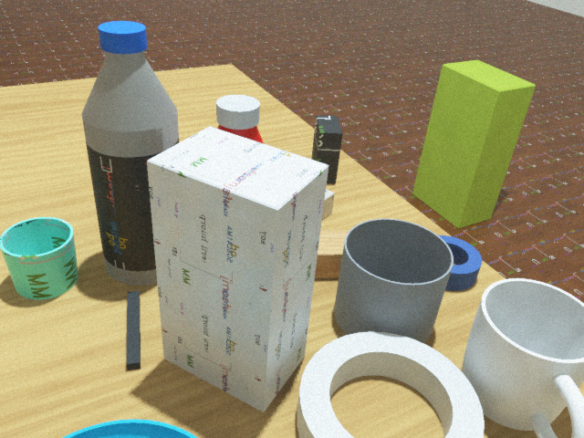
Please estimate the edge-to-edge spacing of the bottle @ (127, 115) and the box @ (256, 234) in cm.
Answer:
5.4 cm.
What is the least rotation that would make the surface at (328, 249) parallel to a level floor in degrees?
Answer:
2 deg.
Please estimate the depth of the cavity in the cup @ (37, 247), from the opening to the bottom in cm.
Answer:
4.1 cm.
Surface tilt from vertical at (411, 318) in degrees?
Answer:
0 deg.
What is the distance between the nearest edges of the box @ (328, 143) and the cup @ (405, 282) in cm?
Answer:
16.5 cm.
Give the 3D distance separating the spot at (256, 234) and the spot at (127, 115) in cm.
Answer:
14.8 cm.
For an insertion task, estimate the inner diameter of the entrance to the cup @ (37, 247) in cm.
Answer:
4.8 cm.
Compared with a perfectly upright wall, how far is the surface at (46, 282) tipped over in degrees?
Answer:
4 deg.
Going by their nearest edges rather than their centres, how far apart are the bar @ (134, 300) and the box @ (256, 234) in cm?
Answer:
1.6 cm.
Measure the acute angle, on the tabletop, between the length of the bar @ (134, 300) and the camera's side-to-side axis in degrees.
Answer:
76 deg.
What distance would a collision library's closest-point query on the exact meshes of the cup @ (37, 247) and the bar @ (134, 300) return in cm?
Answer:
4.6 cm.
